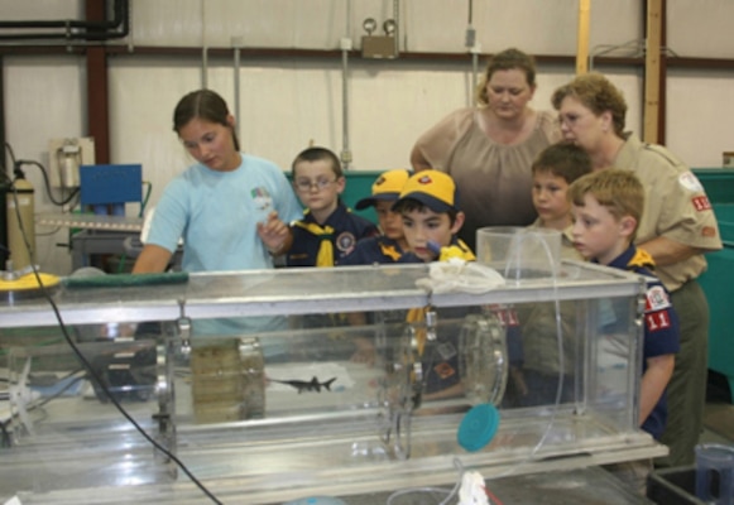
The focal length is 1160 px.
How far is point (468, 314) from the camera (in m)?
2.83
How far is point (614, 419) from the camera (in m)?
2.82
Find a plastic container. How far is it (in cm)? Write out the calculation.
Position in the image: (519, 251)
Edge pixels: (476, 245), (560, 258)
Size in pixels = sqrt((560 - 476)**2 + (258 - 245)**2) = 85 px
True size ~ 20.5 cm
Distance = focal length * true size / size in pixels = 1160 * 20.5 / 85 = 279.8 cm
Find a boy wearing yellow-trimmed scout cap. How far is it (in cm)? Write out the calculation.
Position in the image: (431, 246)
Edge pixels: (428, 171), (441, 398)
Size in pixels = sqrt((441 - 428)**2 + (398 - 171)**2) = 227 px
True size ~ 65.5 cm
Distance = focal length * true size / size in pixels = 1160 * 65.5 / 227 = 334.7 cm
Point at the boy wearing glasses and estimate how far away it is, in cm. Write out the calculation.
Position in the image: (322, 212)
Edge pixels: (318, 148), (326, 265)
Size in pixels = sqrt((326 - 318)**2 + (265 - 148)**2) = 117 px
True size ~ 38.8 cm
Distance = focal length * true size / size in pixels = 1160 * 38.8 / 117 = 384.7 cm
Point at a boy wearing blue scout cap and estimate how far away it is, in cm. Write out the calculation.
Position in the image: (385, 221)
Edge pixels: (372, 264), (396, 169)
Size in pixels = sqrt((396 - 372)**2 + (264 - 169)**2) = 98 px
True size ~ 30.8 cm
Distance = focal length * true size / size in pixels = 1160 * 30.8 / 98 = 364.6 cm
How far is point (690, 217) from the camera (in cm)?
341.9
